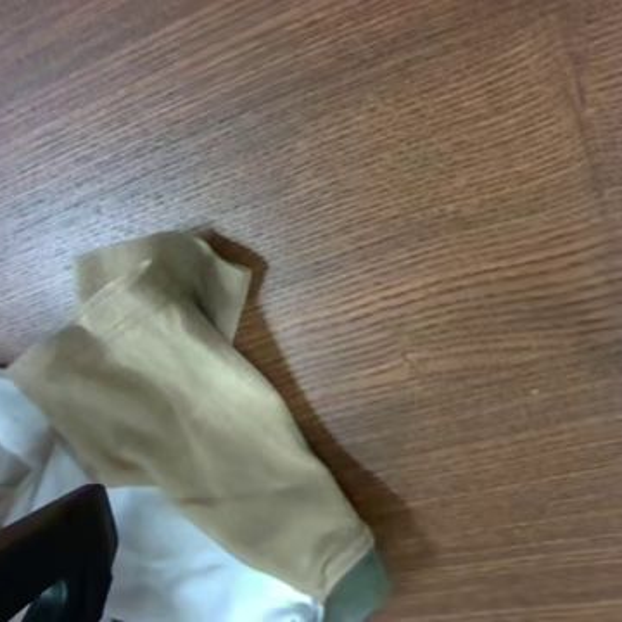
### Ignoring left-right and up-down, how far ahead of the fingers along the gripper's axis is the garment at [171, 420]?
about 3.9 in

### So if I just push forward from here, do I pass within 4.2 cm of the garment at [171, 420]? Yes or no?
no

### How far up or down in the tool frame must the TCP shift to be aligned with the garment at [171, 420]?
down by 2.0 in

